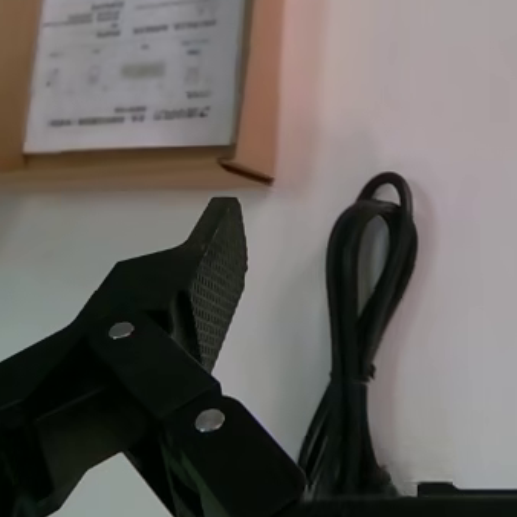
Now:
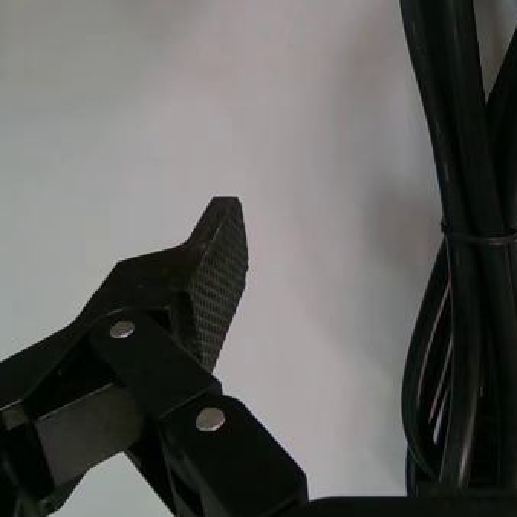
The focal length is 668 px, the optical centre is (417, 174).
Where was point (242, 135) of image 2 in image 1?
hidden
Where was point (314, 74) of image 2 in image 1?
[270, 287]
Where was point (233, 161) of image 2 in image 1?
hidden
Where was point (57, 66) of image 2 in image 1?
[110, 261]
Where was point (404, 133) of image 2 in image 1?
[313, 324]
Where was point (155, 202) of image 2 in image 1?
hidden
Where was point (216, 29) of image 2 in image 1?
hidden
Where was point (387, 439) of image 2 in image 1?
hidden
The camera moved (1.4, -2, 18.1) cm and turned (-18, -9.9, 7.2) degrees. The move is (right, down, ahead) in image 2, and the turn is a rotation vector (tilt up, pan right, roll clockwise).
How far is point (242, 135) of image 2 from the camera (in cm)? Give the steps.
Same point in image 1: hidden, so can't triangulate
Estimated depth ≈ 19.8 cm
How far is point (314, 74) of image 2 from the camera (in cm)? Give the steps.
Same point in image 1: (270, 287)
Lens distortion: small
Corrected for the turn = (270, 287) rotated by (18, 9.9, -7.2) degrees = (391, 85)
Shift in x = 391 − 314 = 77 px
Pixels from centre = 391 − 417 = -26 px
Depth = (focal length × move right − pixels from centre × move ahead) / shift = (668 × 1.4 − (-26) × 18.1) / 77 = (935.2 − (-470.6)) / 77 = 1405.8 / 77 = 18.3 cm
